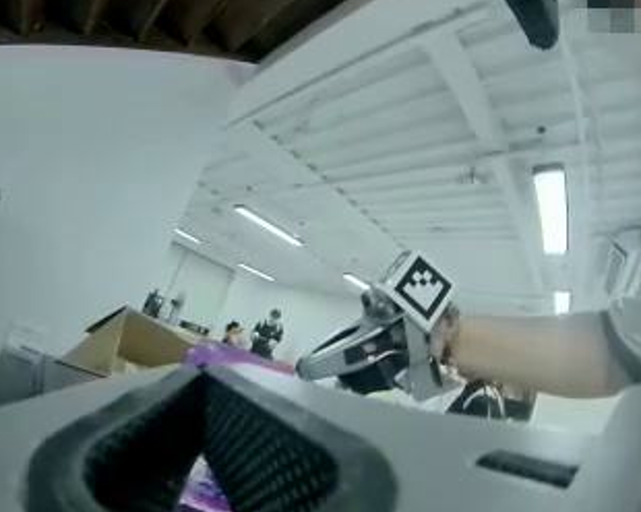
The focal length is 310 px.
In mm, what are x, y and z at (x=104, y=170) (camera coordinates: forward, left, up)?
(1118, 940, 378)

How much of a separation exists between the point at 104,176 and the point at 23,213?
15.87 inches

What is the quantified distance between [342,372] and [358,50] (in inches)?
59.46

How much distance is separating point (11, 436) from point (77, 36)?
1.631m

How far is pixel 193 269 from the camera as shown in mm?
5327

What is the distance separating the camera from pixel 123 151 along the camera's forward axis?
117.4 centimetres

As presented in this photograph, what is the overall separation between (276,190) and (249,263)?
2.114m

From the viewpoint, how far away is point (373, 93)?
196.8cm

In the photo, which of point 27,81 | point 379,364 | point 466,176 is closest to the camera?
point 379,364

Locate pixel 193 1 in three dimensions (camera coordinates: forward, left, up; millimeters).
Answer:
(1040, 476, 1151)

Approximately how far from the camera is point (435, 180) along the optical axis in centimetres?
275.4

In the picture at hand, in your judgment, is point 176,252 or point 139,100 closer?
point 139,100

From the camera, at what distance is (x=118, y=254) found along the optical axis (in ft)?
4.056

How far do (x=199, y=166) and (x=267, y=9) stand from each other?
88.0cm

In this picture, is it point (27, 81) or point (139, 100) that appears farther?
point (139, 100)

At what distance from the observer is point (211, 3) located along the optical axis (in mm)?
1048

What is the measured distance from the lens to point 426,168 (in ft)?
8.532

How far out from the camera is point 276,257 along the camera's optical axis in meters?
5.440

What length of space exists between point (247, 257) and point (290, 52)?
403.5cm

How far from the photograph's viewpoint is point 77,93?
0.955 metres

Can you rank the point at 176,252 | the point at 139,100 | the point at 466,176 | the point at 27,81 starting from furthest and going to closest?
the point at 176,252 → the point at 466,176 → the point at 139,100 → the point at 27,81

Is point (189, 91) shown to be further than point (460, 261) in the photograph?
No

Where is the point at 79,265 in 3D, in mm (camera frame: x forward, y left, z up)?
(1084, 1023, -73)
